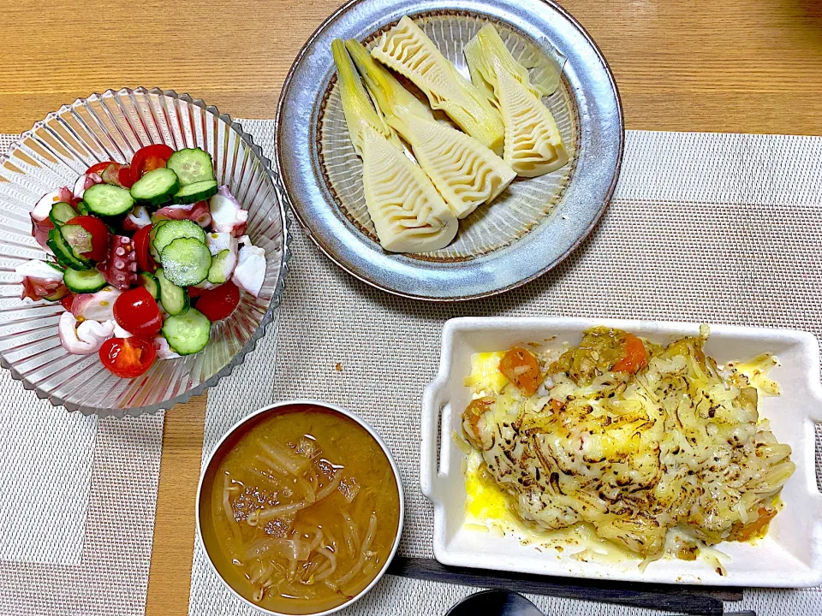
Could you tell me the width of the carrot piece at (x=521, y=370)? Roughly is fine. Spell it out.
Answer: Twenty millimetres.
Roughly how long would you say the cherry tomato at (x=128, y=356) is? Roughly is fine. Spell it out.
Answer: Thirty-one millimetres.
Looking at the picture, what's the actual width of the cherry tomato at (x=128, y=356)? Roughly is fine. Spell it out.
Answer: Twenty-two millimetres.
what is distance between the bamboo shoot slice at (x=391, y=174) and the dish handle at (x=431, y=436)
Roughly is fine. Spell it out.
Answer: One hundred sixty-five millimetres.
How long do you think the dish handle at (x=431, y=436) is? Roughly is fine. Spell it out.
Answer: Sixty-five millimetres.
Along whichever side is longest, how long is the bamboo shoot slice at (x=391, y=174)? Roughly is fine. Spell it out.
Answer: One hundred forty millimetres.
